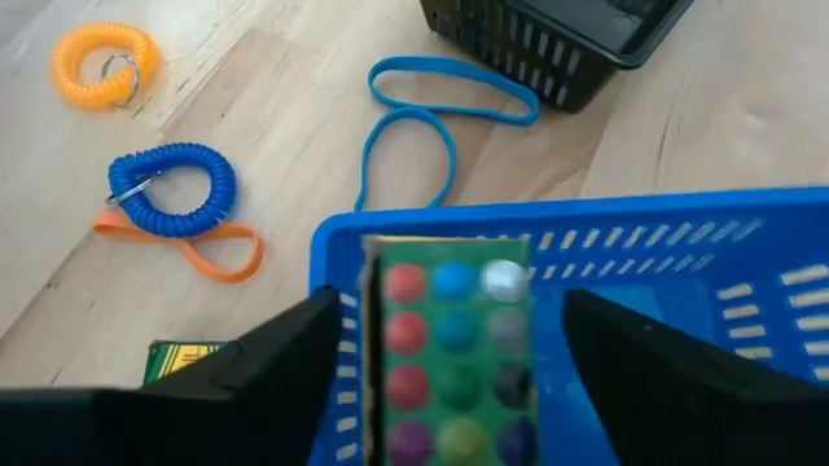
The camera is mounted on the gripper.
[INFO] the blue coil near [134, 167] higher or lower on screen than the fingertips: higher
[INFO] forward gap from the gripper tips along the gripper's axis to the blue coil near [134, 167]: 0.085m
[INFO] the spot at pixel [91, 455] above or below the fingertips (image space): below
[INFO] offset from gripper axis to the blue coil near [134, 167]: 0.135m left / 0.022m up
